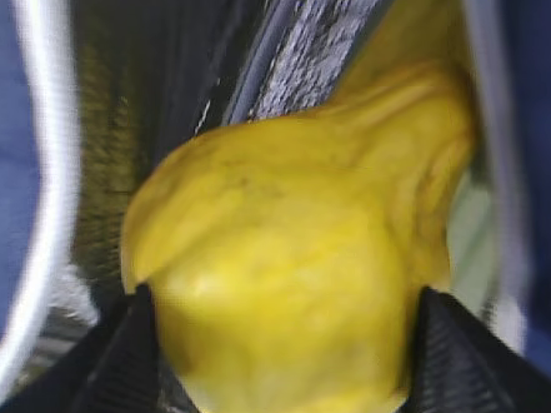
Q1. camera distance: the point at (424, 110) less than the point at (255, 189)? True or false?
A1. False.

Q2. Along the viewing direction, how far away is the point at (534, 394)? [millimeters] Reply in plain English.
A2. I'd estimate 81 mm.

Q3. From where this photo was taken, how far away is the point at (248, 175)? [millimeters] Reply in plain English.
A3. Maybe 115 mm.

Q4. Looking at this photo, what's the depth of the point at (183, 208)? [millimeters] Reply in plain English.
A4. Maybe 115 mm.

